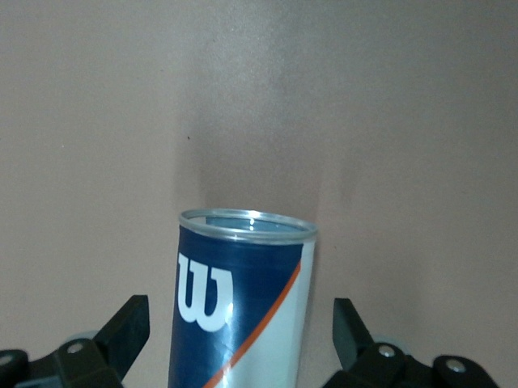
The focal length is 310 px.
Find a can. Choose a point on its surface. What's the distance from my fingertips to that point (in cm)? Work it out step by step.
Where the fingertips would meet: pixel (241, 315), depth ≈ 16.4 cm
Can: pixel (245, 262), depth ≈ 14.1 cm
Forward = object depth - fingertip depth = 14.1 - 16.4 = -2.3 cm
Right of the fingertips ≈ 0.3 cm
Down from the fingertips ≈ -3.3 cm
Total distance = sqrt(forward^2 + right^2 + down^2) = sqrt((-2.3)^2 + 0.3^2 + (-3.3)^2) = 4.0 cm
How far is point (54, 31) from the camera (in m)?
0.215
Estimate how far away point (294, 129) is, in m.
0.207
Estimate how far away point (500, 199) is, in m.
0.199
